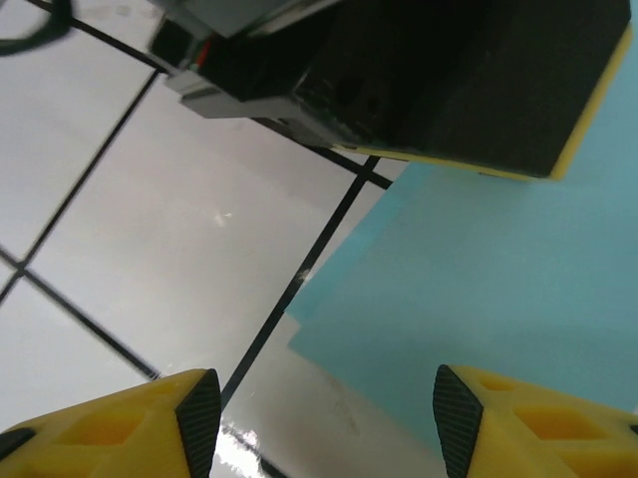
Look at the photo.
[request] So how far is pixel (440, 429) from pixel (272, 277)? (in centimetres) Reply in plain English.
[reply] The Euclidean distance from pixel (440, 429) to pixel (272, 277) measures 7.2 cm.
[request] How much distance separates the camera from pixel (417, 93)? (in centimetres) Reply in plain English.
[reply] Pixel (417, 93) sits 6.5 cm from the camera.
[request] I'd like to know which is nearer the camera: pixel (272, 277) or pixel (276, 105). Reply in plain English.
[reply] Looking at pixel (272, 277) and pixel (276, 105), what sits nearer the lens is pixel (276, 105).
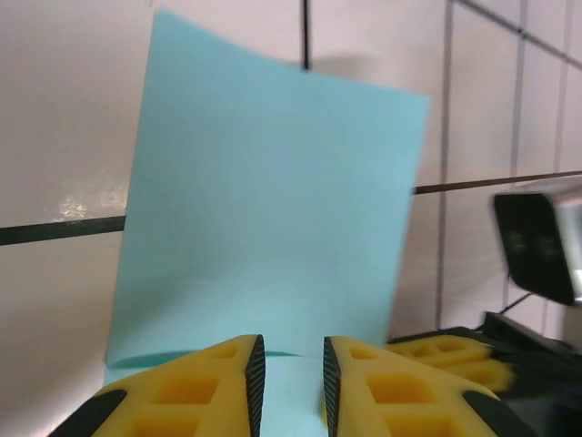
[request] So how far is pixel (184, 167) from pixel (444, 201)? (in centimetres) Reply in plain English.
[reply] The Euclidean distance from pixel (184, 167) to pixel (444, 201) measures 15.1 cm.
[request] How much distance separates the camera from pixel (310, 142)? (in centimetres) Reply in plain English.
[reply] Pixel (310, 142) sits 13.4 cm from the camera.
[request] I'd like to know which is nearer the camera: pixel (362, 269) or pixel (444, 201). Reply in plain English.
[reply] Looking at pixel (362, 269) and pixel (444, 201), what sits nearer the lens is pixel (362, 269).
